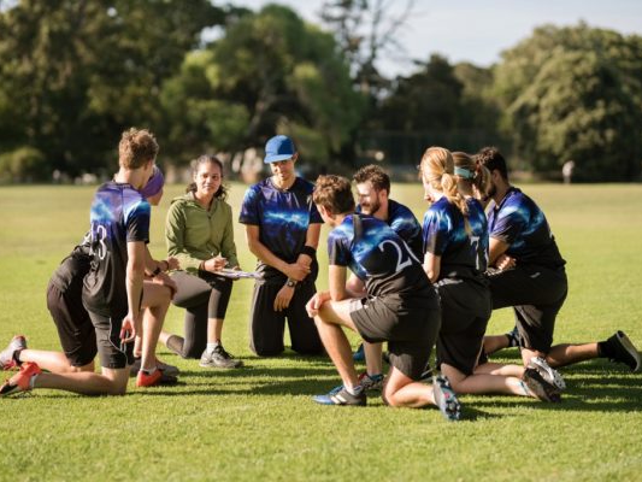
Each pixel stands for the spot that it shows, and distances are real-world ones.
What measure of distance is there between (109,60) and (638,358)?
6762 centimetres

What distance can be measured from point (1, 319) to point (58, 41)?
63.7m

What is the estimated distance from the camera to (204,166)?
8.69 meters

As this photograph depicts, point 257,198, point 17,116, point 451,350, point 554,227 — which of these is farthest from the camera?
point 17,116

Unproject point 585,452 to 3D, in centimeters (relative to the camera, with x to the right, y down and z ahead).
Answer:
(151, 120, 553)

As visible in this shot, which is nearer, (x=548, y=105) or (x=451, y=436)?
(x=451, y=436)

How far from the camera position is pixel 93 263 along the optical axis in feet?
23.3

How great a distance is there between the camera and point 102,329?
7048 mm

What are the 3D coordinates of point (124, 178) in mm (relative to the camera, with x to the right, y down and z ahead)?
(-1425, -450, 7049)

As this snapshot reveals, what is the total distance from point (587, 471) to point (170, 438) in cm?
244

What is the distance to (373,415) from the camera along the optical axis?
6.50 m

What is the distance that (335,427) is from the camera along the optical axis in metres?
6.15

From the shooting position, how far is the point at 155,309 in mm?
7783

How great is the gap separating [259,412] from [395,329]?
1.08 metres

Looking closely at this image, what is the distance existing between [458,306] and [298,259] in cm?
215

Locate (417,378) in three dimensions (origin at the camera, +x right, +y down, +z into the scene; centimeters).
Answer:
(66, 95, 667)

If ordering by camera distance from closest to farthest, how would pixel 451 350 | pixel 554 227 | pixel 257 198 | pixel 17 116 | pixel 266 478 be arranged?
pixel 266 478 → pixel 451 350 → pixel 257 198 → pixel 554 227 → pixel 17 116

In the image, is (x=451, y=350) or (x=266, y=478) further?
(x=451, y=350)

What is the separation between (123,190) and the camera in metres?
6.93

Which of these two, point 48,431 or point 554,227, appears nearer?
point 48,431

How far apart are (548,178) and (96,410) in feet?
226

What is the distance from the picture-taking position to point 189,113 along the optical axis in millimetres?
67149

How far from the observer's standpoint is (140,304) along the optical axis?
7.19 metres
